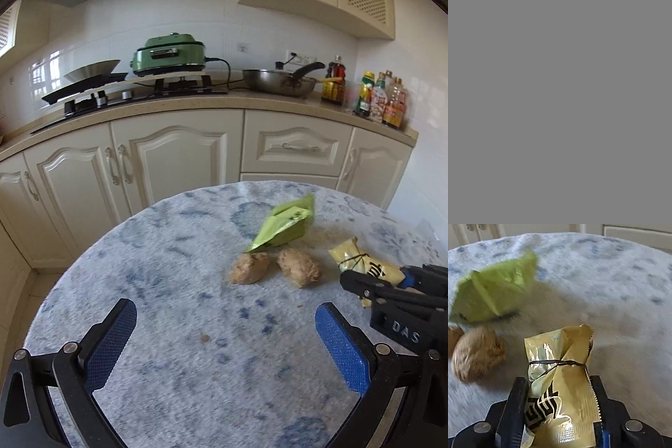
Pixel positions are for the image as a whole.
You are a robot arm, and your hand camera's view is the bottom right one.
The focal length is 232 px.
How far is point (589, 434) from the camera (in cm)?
8.2
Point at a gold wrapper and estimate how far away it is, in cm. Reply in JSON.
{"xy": [560, 396], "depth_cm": 9.5}
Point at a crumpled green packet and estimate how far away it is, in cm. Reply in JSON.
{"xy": [495, 293], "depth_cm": 12.7}
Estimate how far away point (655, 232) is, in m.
0.56
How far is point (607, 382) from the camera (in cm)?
13.0
